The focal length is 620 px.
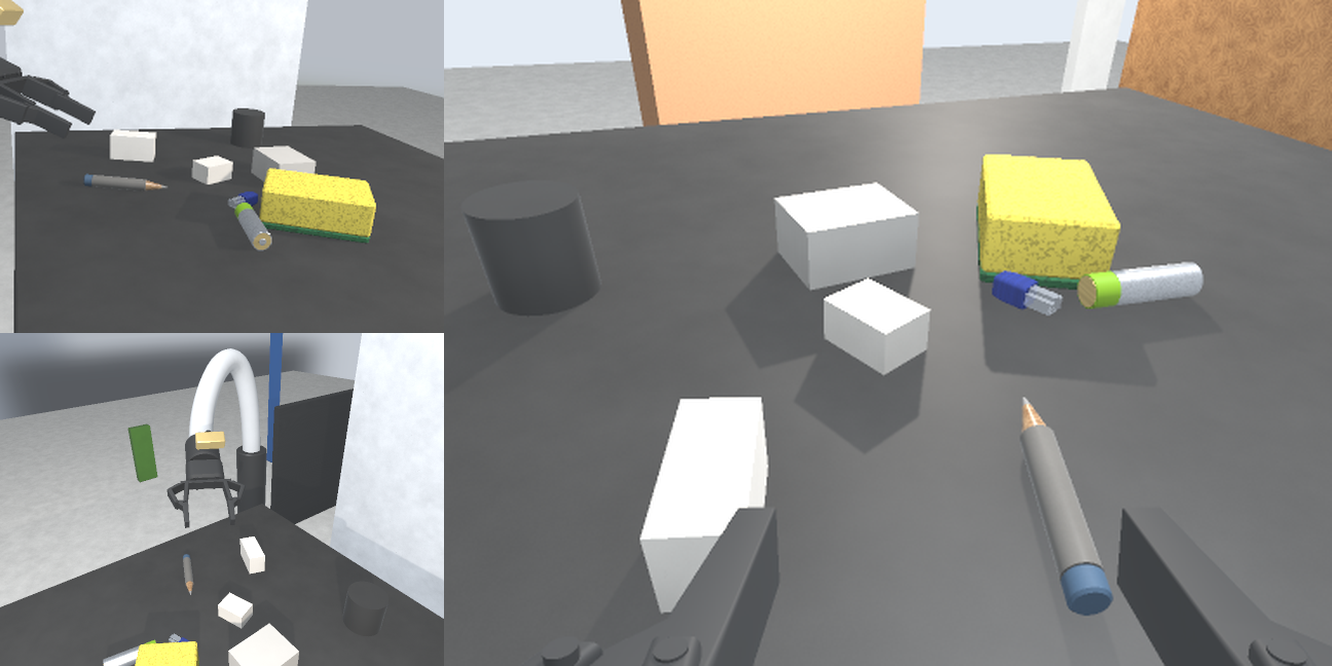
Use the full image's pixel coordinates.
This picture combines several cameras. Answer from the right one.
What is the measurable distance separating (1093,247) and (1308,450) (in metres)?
0.137

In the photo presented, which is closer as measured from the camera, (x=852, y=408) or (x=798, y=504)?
(x=798, y=504)

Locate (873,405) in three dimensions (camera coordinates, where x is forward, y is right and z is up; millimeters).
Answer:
(256, -6, -30)

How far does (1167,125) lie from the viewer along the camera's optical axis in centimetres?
64.3

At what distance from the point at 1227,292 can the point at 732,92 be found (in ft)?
4.784

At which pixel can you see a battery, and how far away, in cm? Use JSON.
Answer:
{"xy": [1140, 285], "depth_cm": 32.1}

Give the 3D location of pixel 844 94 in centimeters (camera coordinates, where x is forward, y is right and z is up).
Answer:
(167.9, -12.0, 64.6)

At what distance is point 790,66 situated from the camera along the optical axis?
5.188 feet

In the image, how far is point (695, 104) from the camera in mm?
1530

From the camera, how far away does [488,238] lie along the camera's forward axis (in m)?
0.279

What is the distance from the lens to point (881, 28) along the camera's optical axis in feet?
5.355

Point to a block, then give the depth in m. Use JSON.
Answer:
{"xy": [877, 325], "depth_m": 0.266}

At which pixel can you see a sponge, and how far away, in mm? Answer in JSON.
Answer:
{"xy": [1043, 220], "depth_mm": 323}

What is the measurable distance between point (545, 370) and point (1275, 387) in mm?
320

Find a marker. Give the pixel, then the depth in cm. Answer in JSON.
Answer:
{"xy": [1063, 519], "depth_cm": 19.4}

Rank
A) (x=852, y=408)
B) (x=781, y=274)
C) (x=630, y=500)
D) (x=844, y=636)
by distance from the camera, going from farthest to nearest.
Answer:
(x=781, y=274), (x=852, y=408), (x=630, y=500), (x=844, y=636)

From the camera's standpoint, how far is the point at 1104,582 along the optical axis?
0.176m

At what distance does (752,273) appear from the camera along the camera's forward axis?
1.134 ft

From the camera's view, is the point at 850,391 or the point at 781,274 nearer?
the point at 850,391

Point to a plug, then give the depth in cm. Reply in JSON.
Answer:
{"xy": [1023, 293], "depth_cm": 31.6}

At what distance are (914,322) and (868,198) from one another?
0.366 ft

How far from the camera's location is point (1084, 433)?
0.246m
